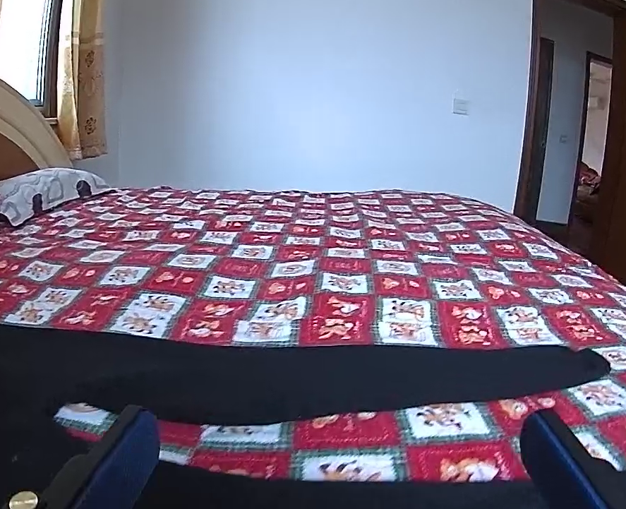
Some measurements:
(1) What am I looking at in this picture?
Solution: It's a bedroom seen from low over a bed, with a patterned pillow on the left, a curtained window, a plain pale wall and an open doorway on the right.
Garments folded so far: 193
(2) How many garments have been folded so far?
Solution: 193 garments
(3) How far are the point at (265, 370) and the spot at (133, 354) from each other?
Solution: The point at (265, 370) and the spot at (133, 354) are 15.2 centimeters apart.
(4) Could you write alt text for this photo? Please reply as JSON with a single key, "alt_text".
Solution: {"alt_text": "A bed with a red and white checked cover in a pale-walled bedroom, with a long black fabric item lying across it and gripper jaws in the foreground."}
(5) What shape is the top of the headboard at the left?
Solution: It has a curved, arched top.
